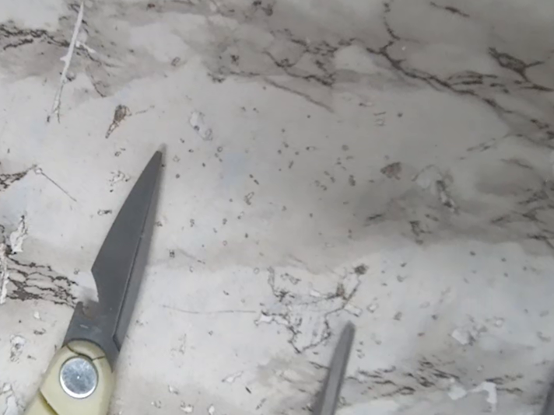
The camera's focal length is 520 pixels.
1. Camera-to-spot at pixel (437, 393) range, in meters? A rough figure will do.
Depth: 0.21 m.
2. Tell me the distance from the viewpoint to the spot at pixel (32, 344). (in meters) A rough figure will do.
It's 0.19 m away.
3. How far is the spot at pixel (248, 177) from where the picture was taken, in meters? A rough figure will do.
That's 0.21 m.
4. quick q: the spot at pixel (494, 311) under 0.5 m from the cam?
yes
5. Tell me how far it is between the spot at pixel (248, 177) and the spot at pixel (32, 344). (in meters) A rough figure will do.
Looks like 0.11 m.
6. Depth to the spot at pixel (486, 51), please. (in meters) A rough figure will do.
Looks like 0.22 m.
